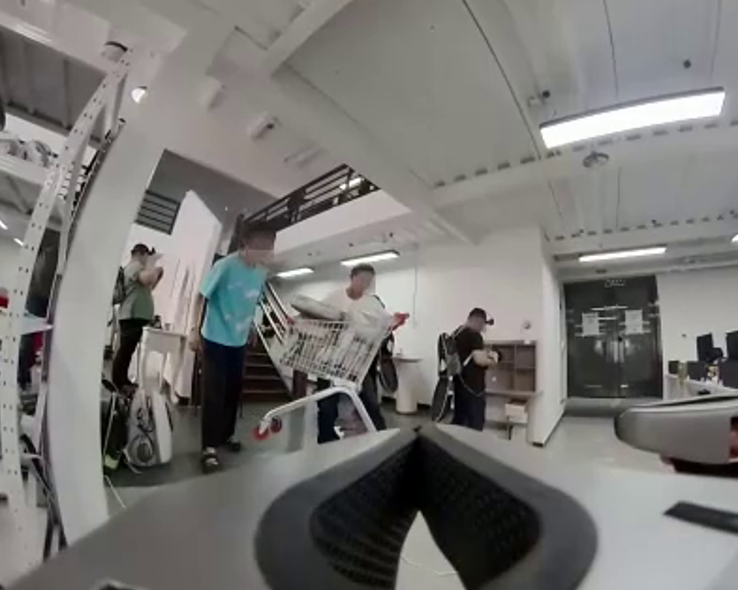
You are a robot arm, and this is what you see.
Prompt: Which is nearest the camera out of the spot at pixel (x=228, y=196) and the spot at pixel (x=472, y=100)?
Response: The spot at pixel (x=472, y=100)

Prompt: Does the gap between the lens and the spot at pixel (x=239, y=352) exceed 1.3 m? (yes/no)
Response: Yes

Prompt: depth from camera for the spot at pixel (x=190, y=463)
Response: 1.37 m

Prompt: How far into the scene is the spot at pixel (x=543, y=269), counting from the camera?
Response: 3.05 m

